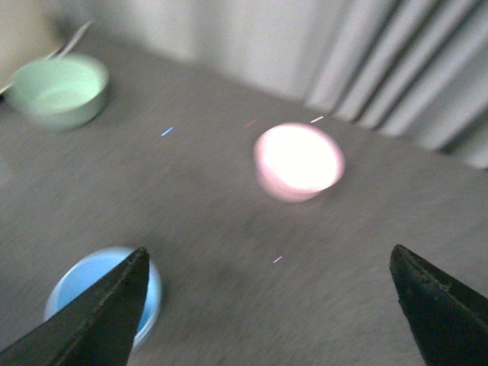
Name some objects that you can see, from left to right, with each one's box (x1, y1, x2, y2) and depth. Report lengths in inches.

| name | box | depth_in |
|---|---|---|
| green bowl | [5, 54, 109, 130] | 18.7 |
| blue bowl | [44, 247, 162, 347] | 10.0 |
| white curtain | [50, 0, 488, 169] | 18.2 |
| pink bowl | [254, 123, 345, 202] | 18.7 |

